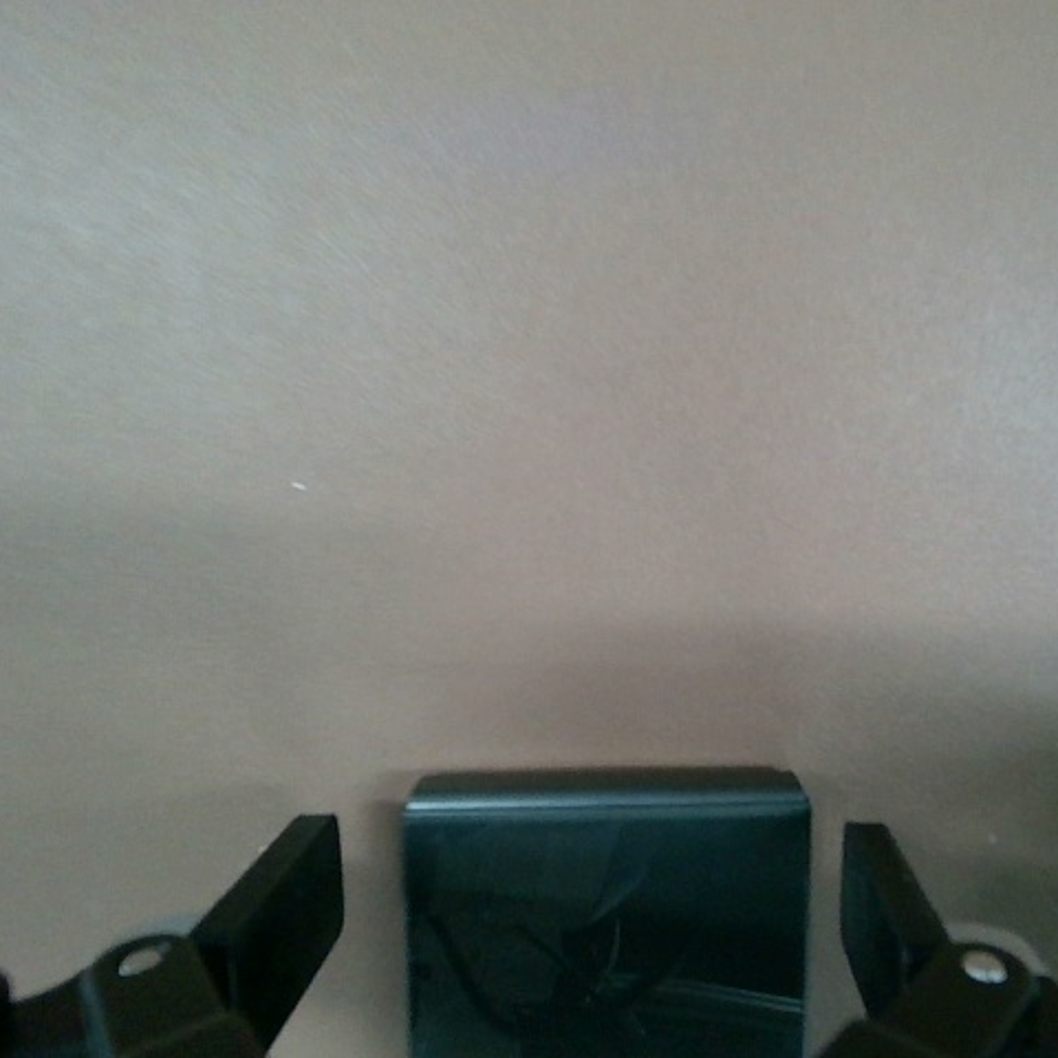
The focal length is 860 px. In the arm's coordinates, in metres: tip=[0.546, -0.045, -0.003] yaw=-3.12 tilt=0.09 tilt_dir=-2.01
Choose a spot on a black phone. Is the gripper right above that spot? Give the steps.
Black phone: pixel (605, 918)
Spot straight below the gripper: (599, 842)
Error right in the picture ~ 0.001 m
Error up in the picture ~ -0.010 m
Picture right, in the arm's axes = (cos(yaw), sin(yaw)) = (cos(-3.12), sin(-3.12)) = (-1.000, -0.022)
Picture up, in the arm's axes = (-sin(yaw), cos(yaw)) = (0.022, -1.000)
Move = error right * picture right + error up * picture up = 0.001 * (-1.000, -0.022) + (-0.010) * (0.022, -1.000) = (-0.001, 0.010) m
New position = tip + move = (0.546, -0.045) + (-0.001, 0.010) = (0.545, -0.035) m
Distance to move = sqrt((-0.001)**2 + 0.010**2) = 0.010 m
Lined up (within 0.02 m)? 0.010 < 0.02, so yes
